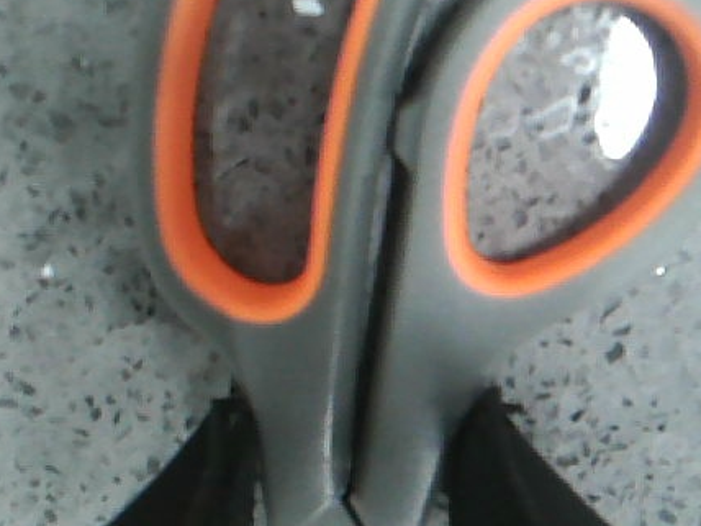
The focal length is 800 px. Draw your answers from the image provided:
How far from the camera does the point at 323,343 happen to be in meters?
0.108

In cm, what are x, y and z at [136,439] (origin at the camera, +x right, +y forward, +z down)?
(-3.3, 12.7, 2.7)

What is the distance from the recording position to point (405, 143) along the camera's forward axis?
101 mm

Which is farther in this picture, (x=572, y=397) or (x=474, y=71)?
(x=572, y=397)

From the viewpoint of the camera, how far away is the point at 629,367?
11.7cm

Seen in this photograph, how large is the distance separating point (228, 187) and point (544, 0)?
0.049m

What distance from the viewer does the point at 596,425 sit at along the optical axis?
0.392ft

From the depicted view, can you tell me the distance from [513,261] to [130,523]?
0.199ft

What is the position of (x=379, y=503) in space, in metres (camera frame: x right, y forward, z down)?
(0.004, 0.115, 0.034)

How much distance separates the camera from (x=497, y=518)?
0.101 meters

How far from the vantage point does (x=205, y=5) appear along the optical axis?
10.4cm

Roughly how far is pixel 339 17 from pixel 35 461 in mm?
83

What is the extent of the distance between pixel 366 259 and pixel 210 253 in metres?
0.022

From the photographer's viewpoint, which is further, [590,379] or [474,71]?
[590,379]

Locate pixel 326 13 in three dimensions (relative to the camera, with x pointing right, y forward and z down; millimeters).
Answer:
(-3, 107, -33)

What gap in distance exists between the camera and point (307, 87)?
110 millimetres

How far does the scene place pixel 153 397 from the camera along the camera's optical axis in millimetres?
125

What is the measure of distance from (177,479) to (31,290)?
0.047 metres

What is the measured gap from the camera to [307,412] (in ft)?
0.364

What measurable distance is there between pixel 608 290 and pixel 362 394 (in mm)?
36
